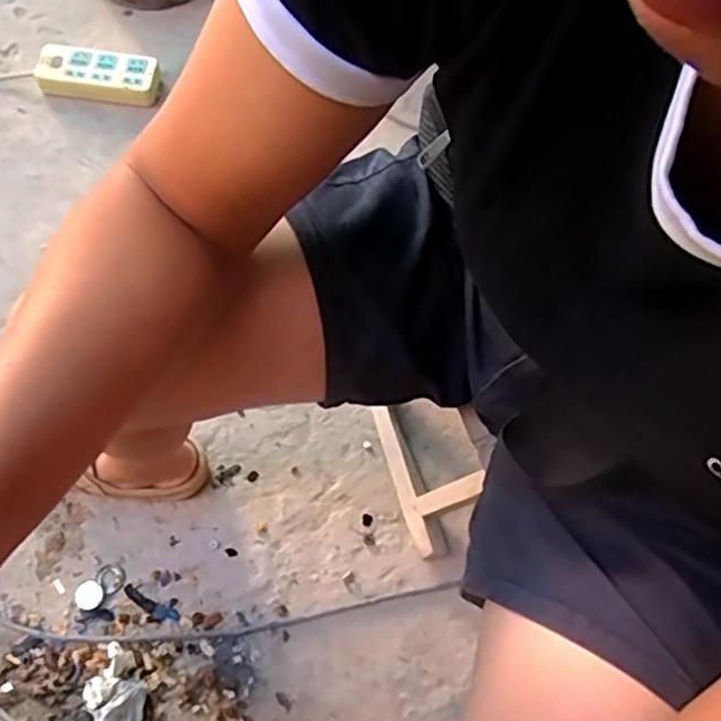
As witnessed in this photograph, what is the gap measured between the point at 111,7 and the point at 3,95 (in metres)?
0.283

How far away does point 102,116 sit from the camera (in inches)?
41.79

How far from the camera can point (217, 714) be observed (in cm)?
70.4

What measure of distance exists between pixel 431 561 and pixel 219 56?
661mm

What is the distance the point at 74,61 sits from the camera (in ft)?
3.463

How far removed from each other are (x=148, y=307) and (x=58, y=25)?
109.5cm

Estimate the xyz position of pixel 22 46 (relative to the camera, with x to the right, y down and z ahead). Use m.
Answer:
(-0.572, -0.532, 1.112)

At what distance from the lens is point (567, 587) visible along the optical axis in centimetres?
40.1

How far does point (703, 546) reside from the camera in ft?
1.343

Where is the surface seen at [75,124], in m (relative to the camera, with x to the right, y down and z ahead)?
(-0.442, -0.365, 1.023)

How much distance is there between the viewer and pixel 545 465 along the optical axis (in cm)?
40.9

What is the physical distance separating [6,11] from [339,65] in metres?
1.172

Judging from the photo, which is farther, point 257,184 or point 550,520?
point 550,520

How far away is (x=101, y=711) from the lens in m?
0.666

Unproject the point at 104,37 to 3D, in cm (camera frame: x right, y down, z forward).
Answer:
(-44.1, -55.5, 114.1)

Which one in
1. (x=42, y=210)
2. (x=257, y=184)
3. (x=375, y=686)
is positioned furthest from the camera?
(x=42, y=210)

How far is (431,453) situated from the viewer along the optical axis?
872 millimetres

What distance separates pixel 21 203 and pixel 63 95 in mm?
208

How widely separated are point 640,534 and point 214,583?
0.507m

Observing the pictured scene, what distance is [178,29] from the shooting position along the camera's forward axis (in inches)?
45.21

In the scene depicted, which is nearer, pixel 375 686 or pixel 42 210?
pixel 375 686

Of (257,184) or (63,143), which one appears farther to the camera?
(63,143)

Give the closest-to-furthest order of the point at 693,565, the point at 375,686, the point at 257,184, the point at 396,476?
the point at 257,184 → the point at 693,565 → the point at 375,686 → the point at 396,476
